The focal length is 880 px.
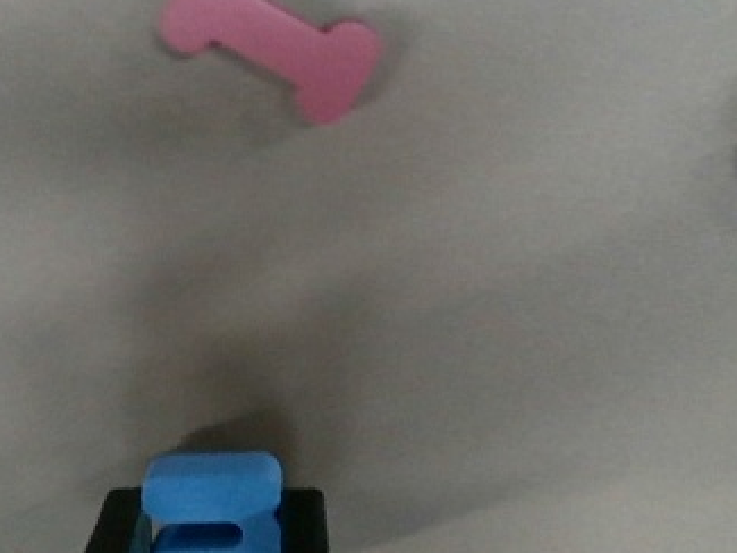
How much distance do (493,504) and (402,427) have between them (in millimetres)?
24

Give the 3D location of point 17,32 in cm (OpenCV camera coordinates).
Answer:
(-5.5, -3.8, 13.1)

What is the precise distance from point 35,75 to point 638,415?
0.119 metres

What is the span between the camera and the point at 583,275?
15.4 centimetres

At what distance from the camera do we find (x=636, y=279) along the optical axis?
0.155 meters

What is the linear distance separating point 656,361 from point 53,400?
107mm

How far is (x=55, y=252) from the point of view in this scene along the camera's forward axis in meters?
0.144

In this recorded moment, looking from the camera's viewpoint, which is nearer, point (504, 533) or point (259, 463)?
point (259, 463)

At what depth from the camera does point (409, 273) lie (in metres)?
0.151

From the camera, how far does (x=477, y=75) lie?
14.0cm

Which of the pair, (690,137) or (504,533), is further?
(504,533)

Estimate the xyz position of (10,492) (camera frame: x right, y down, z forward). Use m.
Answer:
(-0.066, 0.040, 0.159)

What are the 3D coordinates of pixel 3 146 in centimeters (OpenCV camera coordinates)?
(-6.0, -2.1, 13.7)

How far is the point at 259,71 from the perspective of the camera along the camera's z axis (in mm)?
137

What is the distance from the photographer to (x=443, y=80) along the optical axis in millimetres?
140

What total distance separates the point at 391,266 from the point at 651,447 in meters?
0.060

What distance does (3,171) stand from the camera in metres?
0.138

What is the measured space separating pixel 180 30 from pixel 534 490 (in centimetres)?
10.4

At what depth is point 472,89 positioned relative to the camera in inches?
5.54

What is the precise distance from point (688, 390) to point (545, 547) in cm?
4.0

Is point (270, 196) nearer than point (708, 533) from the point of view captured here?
Yes
